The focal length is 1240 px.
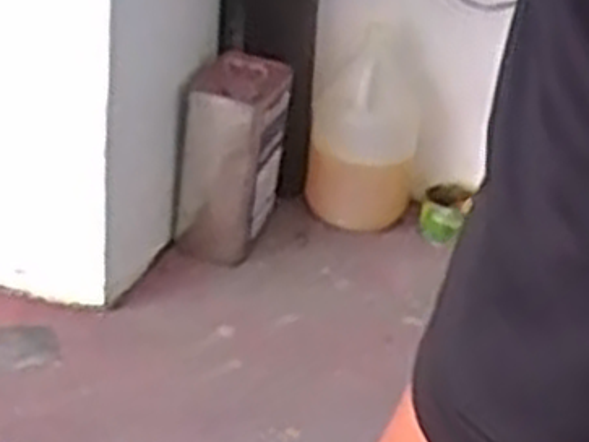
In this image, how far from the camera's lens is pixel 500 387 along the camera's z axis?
25.8 cm

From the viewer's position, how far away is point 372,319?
1628 mm

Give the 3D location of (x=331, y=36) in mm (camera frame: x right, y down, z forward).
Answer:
(57, -275, 1876)

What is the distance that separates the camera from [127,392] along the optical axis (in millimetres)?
1495

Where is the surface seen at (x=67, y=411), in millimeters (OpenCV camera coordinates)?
(-265, 223, 1461)

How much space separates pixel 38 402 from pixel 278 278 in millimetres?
419

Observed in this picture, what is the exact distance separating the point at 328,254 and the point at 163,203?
25.4 centimetres

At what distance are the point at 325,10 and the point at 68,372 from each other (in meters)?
0.697

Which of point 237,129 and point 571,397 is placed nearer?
point 571,397

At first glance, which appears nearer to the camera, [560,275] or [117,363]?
[560,275]

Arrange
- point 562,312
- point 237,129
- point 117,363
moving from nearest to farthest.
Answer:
point 562,312, point 117,363, point 237,129

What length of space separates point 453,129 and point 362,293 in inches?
15.38

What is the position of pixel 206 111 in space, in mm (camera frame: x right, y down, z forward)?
(-118, -149, 1718)

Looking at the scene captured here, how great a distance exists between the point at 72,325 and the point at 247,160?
1.078ft

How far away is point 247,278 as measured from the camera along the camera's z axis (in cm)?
175.8

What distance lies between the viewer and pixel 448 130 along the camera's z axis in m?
1.959

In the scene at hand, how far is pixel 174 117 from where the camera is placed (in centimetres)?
184.6

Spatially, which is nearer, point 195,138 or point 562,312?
point 562,312

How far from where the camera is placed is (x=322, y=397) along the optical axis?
1502mm

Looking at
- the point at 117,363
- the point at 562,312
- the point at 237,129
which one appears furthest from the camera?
the point at 237,129

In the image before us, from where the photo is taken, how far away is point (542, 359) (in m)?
0.249

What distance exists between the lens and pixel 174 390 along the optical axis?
1.498 metres

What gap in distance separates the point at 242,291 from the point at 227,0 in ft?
1.560
